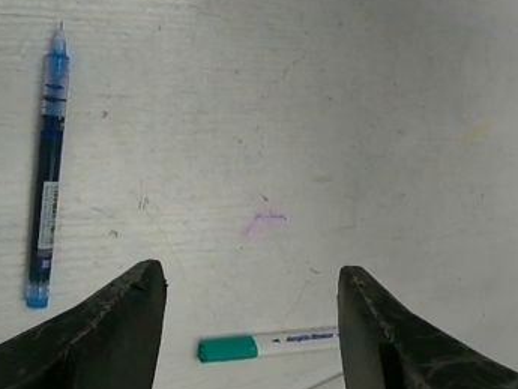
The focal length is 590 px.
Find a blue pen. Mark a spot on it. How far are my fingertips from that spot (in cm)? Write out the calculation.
Where the fingertips would meet: at (248, 277), depth ≈ 14.9 cm
Blue pen: at (59, 63), depth ≈ 24.1 cm
Forward = object depth − fingertip depth = 24.1 − 14.9 = 9.2 cm
Right of the fingertips ≈ -8.1 cm
Down from the fingertips ≈ -7.7 cm
Straight-line distance = √(forward² + right² + down²) = √(9.2² + (-8.1)² + (-7.7)²) = 14.5 cm
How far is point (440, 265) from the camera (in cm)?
39.3
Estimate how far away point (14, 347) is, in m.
0.091
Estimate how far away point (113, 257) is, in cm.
27.9
